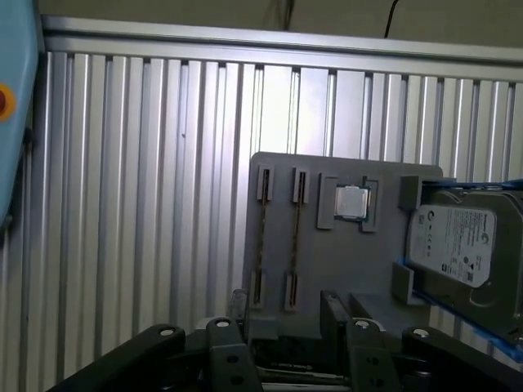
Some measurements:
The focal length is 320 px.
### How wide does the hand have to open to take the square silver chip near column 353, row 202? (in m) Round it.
around 0.03 metres

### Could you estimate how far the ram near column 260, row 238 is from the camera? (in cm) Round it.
around 34 centimetres

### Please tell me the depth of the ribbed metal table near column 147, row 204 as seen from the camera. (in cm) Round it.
around 34 centimetres

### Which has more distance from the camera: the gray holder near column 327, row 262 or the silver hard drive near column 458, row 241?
the gray holder

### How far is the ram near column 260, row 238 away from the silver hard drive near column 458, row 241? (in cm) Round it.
around 18 centimetres

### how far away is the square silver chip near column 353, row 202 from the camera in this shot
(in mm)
around 335 millimetres

